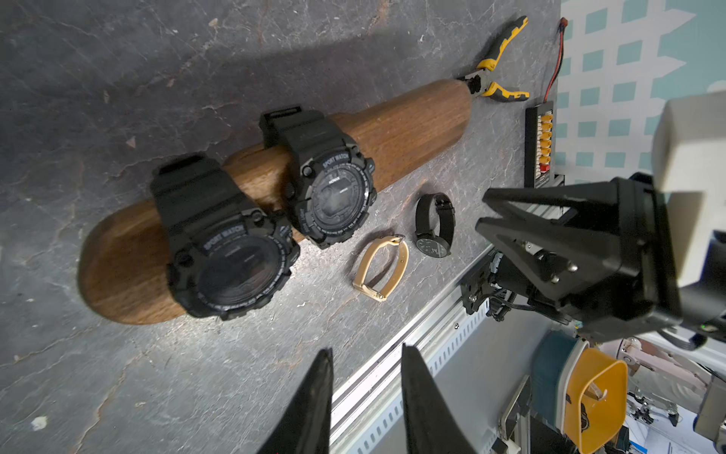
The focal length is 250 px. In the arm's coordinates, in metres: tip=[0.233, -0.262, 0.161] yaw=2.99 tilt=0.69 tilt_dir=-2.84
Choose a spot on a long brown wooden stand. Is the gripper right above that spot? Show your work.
Long brown wooden stand: at (416, 121)
Going straight down, the gripper lands at: (259, 257)
Offset right in the picture ≈ 0.086 m
Offset up in the picture ≈ 0.097 m
Picture right, in the arm's axes = (cos(yaw), sin(yaw)) = (cos(2.99), sin(2.99)) = (-0.989, 0.151)
Picture up, in the arm's axes = (-sin(yaw), cos(yaw)) = (-0.151, -0.989)
Move = offset right · picture right + offset up · picture up = 0.086 · (-0.989, 0.151) + 0.097 · (-0.151, -0.989) = (-0.100, -0.083) m
Target = tip + move = (0.233, -0.262) + (-0.100, -0.083) = (0.133, -0.345) m
Length of the move = √((-0.100)² + (-0.083)²) = 0.130 m
Lined up (within 0.02 m)? 0.130 ≥ 0.02, so no
